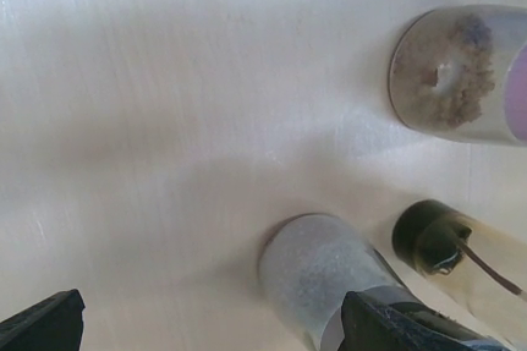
(1) How far left or right should I steer the arm to line up with the pink-lidded jar? Tell me briefly.
Solution: Estimate: 106 millimeters to the right.
